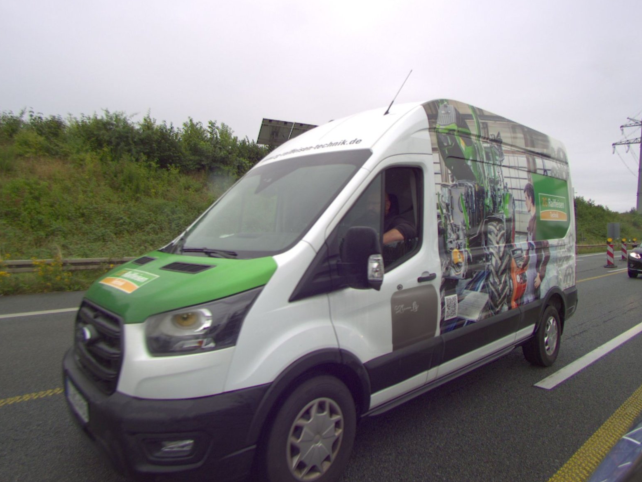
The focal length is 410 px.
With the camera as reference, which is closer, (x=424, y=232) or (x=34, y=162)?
(x=424, y=232)

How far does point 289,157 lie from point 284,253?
1.46 metres

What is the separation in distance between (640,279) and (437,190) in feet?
49.2

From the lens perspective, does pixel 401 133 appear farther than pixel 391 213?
No

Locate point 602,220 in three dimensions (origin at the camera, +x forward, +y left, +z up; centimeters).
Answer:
(6320, -4242, 300)

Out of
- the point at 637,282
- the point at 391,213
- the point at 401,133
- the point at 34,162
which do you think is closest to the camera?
the point at 401,133

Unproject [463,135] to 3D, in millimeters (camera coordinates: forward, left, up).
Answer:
(3539, -1217, 867)

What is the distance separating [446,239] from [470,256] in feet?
1.14

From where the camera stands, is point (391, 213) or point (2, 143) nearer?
point (391, 213)

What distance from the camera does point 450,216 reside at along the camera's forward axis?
3374mm

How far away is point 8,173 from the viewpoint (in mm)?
16368

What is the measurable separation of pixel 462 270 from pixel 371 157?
1193 mm

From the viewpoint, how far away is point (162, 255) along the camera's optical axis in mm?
3250

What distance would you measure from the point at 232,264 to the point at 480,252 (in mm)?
2202

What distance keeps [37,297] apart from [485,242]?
9.46 meters

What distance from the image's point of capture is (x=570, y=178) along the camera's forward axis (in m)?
5.28

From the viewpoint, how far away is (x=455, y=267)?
10.8 ft

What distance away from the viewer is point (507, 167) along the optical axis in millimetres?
4095

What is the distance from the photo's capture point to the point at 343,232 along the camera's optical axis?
256cm

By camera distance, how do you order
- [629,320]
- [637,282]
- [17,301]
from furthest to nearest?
[637,282]
[17,301]
[629,320]

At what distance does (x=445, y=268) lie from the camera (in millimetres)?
3198

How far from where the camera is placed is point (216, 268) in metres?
2.48

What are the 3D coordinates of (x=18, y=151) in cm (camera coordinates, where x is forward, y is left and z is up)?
(1724, 1309, 372)
